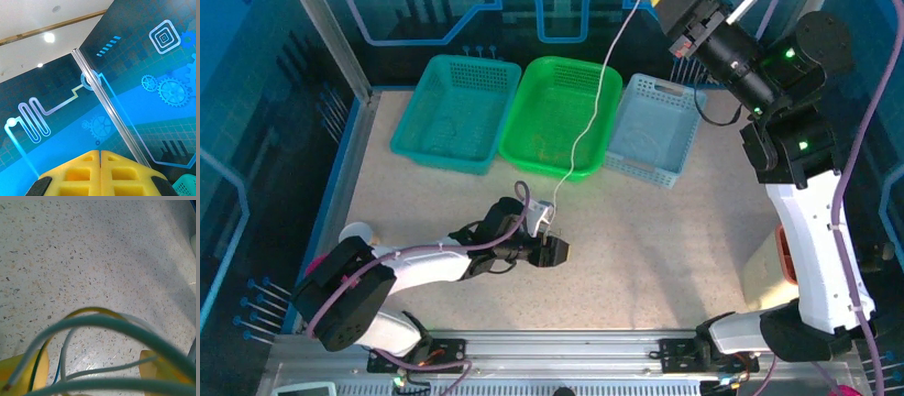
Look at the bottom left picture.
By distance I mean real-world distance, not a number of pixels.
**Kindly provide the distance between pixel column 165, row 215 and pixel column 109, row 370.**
34.1 centimetres.

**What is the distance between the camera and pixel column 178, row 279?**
32.5 centimetres.

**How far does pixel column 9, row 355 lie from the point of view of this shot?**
12.3 centimetres.

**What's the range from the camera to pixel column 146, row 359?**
8.6 centimetres.

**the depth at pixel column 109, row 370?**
17.7 centimetres.

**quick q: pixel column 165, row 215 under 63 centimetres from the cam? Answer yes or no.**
Yes.

